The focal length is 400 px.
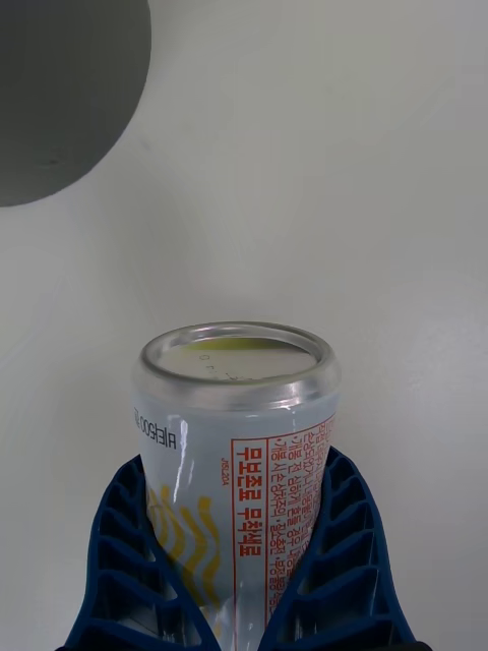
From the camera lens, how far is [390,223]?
0.583 ft

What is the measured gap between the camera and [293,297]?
0.601 feet

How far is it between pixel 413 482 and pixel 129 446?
132mm

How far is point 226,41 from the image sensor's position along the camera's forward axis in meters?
0.191

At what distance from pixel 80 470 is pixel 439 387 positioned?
17.4cm

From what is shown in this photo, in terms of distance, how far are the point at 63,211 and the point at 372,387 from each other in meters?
0.173

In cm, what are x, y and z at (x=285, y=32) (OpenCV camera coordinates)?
(2.0, -14.0, 18.7)

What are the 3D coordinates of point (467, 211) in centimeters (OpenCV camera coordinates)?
(9.8, -5.1, 17.3)

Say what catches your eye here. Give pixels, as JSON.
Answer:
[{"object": "can", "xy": [236, 427]}]

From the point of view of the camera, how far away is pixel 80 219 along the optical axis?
7.85 inches

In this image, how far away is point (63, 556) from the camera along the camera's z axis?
0.198 m

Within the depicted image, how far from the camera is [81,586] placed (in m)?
0.196

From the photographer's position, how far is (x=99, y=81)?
0.164 m

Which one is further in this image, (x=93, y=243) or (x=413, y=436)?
(x=93, y=243)

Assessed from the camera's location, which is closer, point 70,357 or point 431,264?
point 431,264

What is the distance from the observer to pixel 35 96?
14.7 centimetres

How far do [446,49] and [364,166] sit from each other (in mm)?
62
